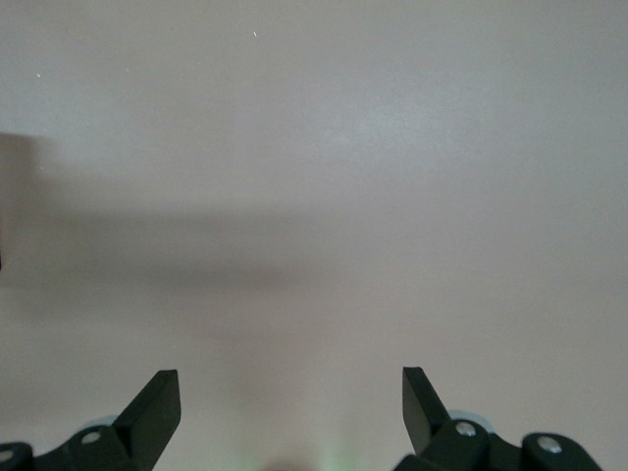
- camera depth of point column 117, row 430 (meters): 0.114
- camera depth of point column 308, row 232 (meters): 0.605
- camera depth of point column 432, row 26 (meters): 0.540
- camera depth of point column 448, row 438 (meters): 0.101
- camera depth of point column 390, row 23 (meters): 0.541
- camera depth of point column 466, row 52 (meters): 0.546
